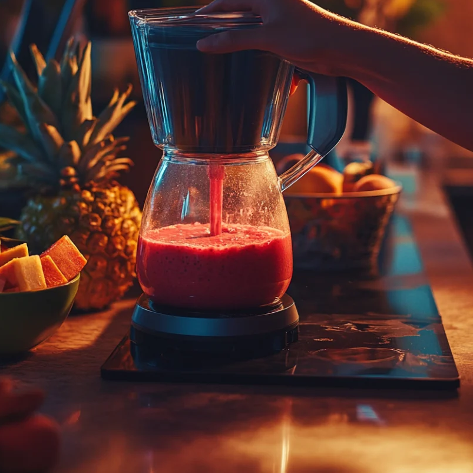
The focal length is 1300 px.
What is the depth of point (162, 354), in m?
1.217
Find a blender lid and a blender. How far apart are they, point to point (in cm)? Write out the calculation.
Blender lid: pixel (194, 19), depth ≈ 118.7 cm
Blender: pixel (218, 185), depth ≈ 125.3 cm
Gap in the image plane ≈ 15.2 cm
Depth gap = 125.3 − 118.7 = 6.6 cm
Total distance = √(gap in the image plane² + depth gap²) = √(15.2² + 6.6²) = 16.6 cm
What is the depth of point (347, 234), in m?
1.611
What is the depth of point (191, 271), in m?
1.219
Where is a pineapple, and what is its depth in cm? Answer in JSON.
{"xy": [73, 171], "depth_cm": 142.1}
